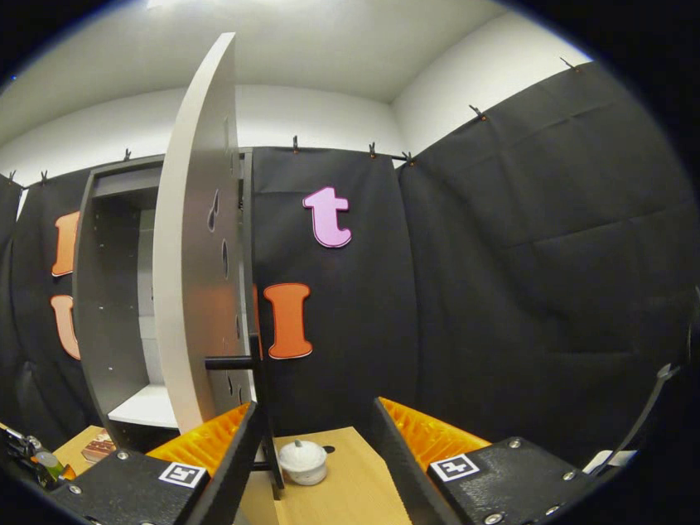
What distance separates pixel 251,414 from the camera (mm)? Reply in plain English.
Pixel 251,414 sits 113mm from the camera.
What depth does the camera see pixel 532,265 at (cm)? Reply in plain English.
The camera is separated from pixel 532,265 by 67.1cm.
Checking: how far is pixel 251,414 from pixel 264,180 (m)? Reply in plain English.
The segment joining pixel 251,414 and pixel 264,180 has a length of 0.849m.
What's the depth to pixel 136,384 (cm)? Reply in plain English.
From the lens, pixel 136,384 is about 43.4cm away.
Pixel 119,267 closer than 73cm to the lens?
Yes.
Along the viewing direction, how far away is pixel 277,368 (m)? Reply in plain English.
Relative to the camera, pixel 277,368 sits at a depth of 0.719m.
